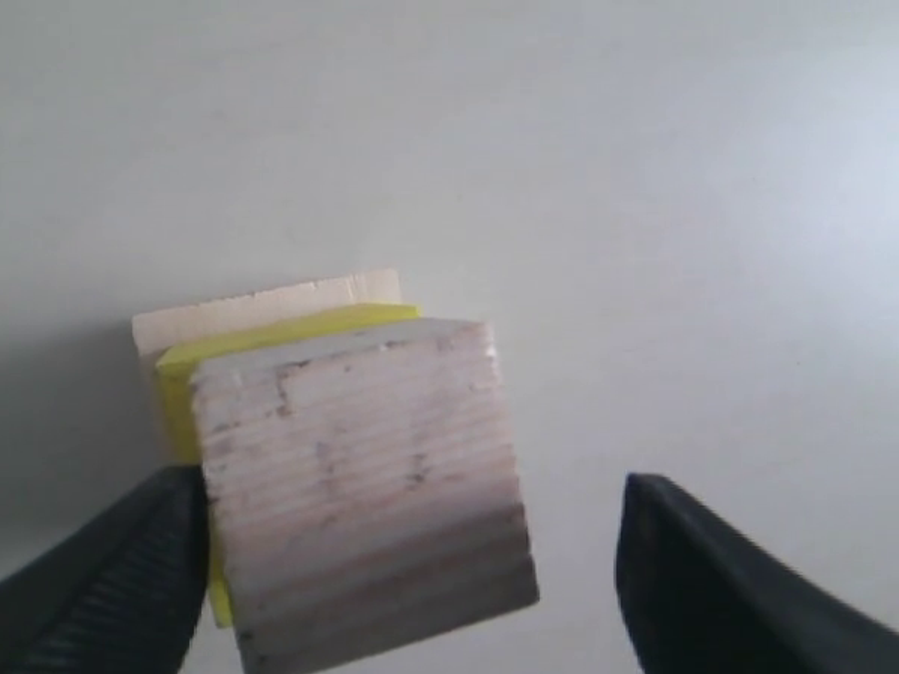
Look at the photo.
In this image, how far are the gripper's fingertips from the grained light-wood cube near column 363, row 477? About 2.0 centimetres.
